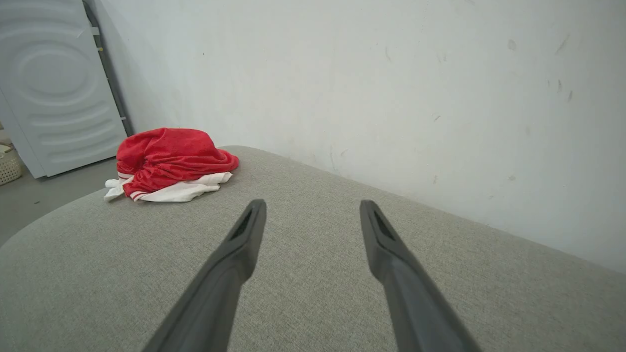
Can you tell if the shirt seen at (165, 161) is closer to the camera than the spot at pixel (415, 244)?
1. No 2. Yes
1.
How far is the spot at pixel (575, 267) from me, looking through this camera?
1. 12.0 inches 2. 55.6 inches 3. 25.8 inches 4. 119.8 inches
1.
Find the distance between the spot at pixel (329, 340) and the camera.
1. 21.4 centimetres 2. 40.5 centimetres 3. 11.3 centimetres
1.
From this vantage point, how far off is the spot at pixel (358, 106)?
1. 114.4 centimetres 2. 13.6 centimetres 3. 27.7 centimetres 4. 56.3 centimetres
4.
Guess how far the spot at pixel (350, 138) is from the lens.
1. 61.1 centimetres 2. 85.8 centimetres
1.
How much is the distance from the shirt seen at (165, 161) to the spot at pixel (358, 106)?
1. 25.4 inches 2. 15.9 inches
2.
